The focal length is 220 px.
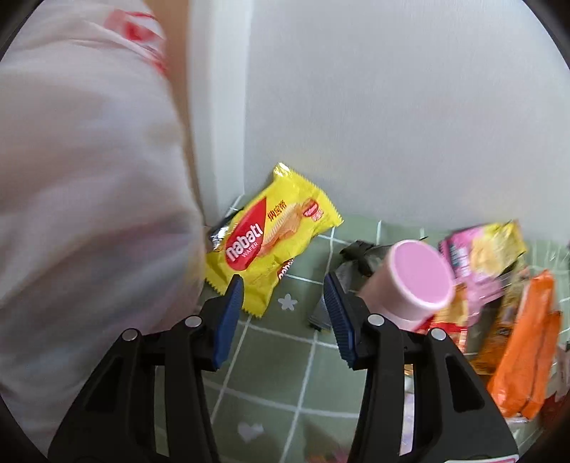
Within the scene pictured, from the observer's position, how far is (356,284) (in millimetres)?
166

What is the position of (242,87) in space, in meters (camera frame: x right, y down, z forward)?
(-0.030, -0.107, 0.140)

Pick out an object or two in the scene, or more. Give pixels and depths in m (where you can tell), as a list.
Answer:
- pink-lidded cup (409, 285): 0.103 m
- green checked cloth (285, 373): 0.117 m
- white plastic bag (89, 196)
- black wrapper (356, 256): 0.176 m
- yellow Nabati wafer packet (270, 242): 0.179 m

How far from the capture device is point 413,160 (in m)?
0.162

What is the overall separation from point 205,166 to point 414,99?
0.563 feet

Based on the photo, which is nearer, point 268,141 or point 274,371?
point 274,371

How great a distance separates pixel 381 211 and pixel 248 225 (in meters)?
0.131

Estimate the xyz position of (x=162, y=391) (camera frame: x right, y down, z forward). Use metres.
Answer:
(-0.077, 0.105, 0.096)

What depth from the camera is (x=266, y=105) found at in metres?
0.164

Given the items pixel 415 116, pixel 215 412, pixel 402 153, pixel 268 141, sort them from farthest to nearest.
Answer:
pixel 268 141, pixel 402 153, pixel 415 116, pixel 215 412

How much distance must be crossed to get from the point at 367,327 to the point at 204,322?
0.061 meters

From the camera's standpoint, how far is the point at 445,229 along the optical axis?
0.634ft

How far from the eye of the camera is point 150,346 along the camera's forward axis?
0.200 ft

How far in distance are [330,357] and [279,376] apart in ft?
0.118

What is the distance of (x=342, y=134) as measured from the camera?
0.167m

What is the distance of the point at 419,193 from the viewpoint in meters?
0.181

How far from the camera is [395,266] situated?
4.34 inches

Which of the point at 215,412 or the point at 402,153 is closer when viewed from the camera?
the point at 215,412
